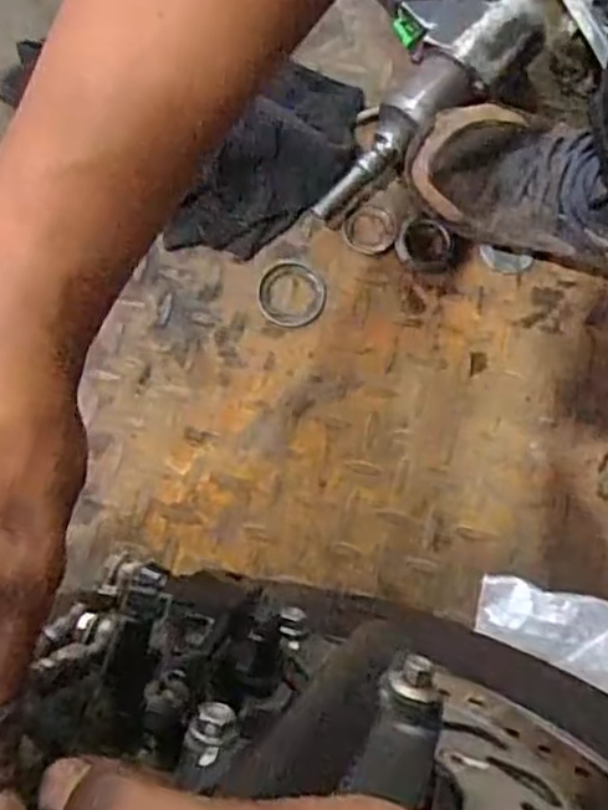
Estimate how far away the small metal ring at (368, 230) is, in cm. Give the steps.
Opposite edges: (340, 230), (397, 230)
Real size ≈ 4.8 cm
Size in the image = 397 - 340 = 57 px
Focal length ≈ 780 px
Distance from the camera = focal length · real size / size in the image = 780 · 4.8 / 57 = 65.7 cm
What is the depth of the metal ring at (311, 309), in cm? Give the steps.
Opposite edges: (291, 258), (291, 329)
Real size ≈ 5.7 cm
Size in the image = 329 - 258 = 71 px
Distance from the camera = focal length · real size / size in the image = 780 · 5.7 / 71 = 62.6 cm
